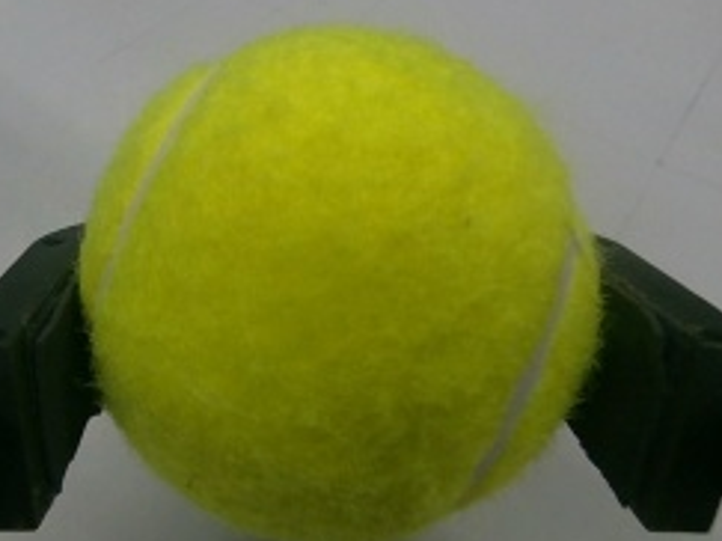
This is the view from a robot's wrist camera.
point column 25, row 331/point column 117, row 530 closer to camera	Point column 25, row 331
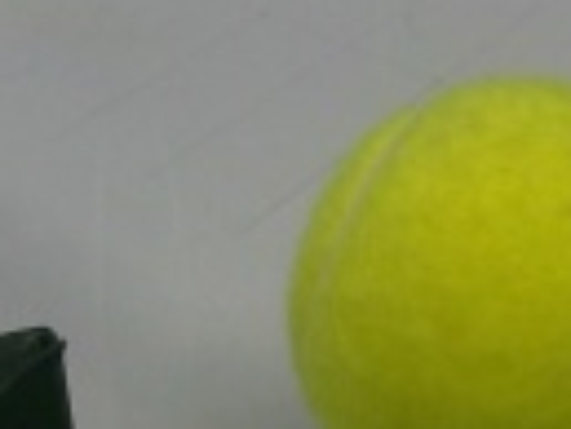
the ball at pixel column 520, row 311/point column 77, row 121 closer to camera	The ball at pixel column 520, row 311
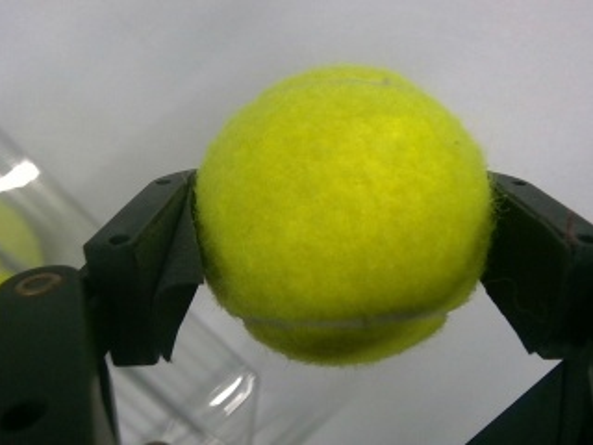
point column 393, row 197/point column 338, row 405 closer to camera	Point column 393, row 197
